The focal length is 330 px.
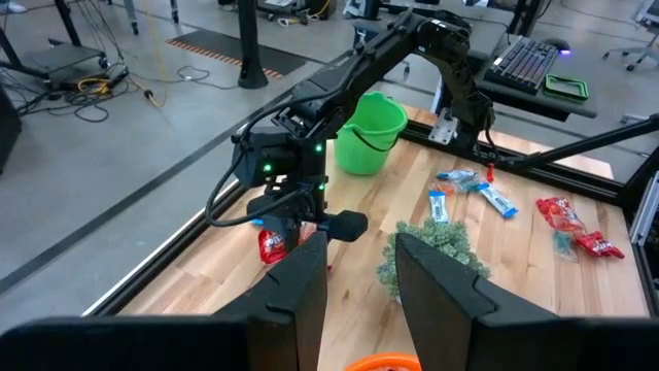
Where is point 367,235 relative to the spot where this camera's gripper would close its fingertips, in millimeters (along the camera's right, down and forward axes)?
(53, 67, 505)

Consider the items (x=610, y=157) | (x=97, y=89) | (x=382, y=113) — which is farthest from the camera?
(x=97, y=89)

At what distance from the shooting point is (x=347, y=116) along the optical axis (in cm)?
44.7

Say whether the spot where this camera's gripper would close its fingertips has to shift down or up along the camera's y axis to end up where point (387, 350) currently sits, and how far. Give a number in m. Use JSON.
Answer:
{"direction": "down", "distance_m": 0.205}

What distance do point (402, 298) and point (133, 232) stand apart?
185.6 cm

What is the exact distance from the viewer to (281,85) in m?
2.915

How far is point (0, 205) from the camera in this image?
1.713 m

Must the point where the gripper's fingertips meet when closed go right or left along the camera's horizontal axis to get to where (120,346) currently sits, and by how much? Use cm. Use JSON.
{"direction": "left", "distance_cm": 3.3}

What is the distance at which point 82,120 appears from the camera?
7.626ft

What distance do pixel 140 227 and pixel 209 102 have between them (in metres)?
1.294

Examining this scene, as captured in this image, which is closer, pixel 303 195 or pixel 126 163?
pixel 303 195

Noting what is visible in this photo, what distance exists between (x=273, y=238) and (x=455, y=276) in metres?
0.516

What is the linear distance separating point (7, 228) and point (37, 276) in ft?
1.318

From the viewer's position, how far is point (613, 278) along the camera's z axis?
1.891ft

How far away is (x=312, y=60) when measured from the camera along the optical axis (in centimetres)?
335.6

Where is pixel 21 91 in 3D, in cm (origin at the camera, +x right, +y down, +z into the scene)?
(-237.1, -74.2, 251.6)

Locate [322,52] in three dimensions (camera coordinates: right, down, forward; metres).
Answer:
(-0.102, -1.448, 3.530)

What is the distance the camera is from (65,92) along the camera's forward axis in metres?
2.574

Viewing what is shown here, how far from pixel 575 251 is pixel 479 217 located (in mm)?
176

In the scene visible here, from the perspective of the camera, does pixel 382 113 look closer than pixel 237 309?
No

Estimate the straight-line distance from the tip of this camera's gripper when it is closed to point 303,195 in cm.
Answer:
34.6

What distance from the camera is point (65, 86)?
8.513 feet

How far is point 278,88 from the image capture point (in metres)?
2.879

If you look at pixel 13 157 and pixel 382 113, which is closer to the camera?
pixel 382 113

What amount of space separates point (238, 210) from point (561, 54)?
1270 mm

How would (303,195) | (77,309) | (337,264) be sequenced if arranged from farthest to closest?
(77,309)
(337,264)
(303,195)

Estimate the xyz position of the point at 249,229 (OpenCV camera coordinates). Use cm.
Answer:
(-15.0, 7.4, 60.5)
